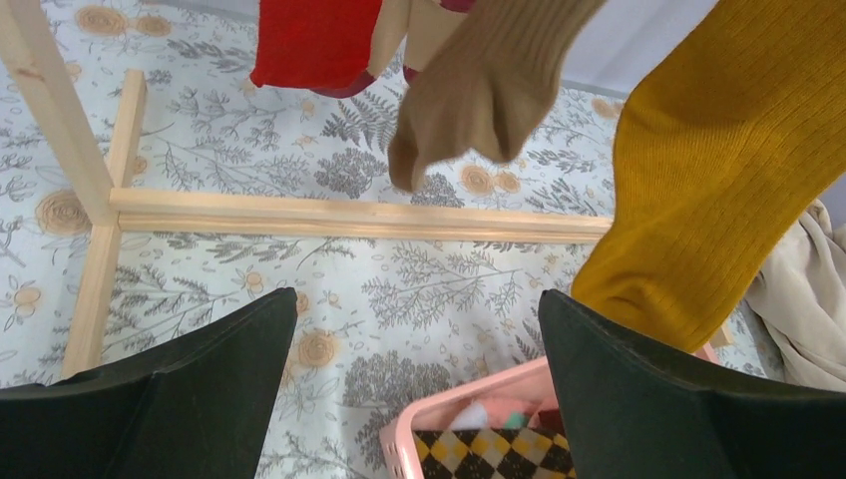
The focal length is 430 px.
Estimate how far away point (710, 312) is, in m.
0.183
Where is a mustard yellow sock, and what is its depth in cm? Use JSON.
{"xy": [729, 144], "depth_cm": 16.5}
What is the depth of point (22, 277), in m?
0.281
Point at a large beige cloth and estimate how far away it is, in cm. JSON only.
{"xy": [797, 291], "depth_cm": 49.0}
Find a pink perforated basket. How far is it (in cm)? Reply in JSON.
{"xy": [442, 403], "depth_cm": 27.4}
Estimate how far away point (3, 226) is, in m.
0.291
